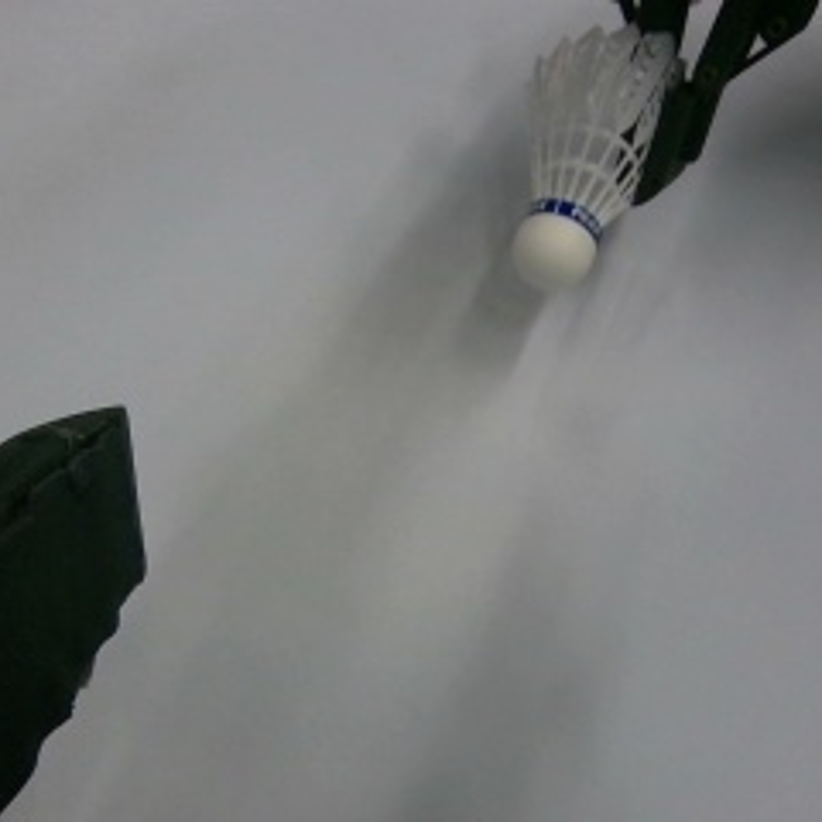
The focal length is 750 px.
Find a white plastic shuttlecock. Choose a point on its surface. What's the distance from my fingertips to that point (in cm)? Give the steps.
Where the fingertips would meet: at (498, 461), depth ≈ 11.4 cm
White plastic shuttlecock: at (604, 77), depth ≈ 23.5 cm
Forward = object depth − fingertip depth = 23.5 − 11.4 = 12.1 cm
Right of the fingertips ≈ 4.4 cm
Down from the fingertips ≈ -11.4 cm
Straight-line distance = √(forward² + right² + down²) = √(12.1² + 4.4² + (-11.4)²) = 17.2 cm
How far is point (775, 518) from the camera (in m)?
0.245
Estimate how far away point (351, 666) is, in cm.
21.4
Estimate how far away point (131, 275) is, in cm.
29.6
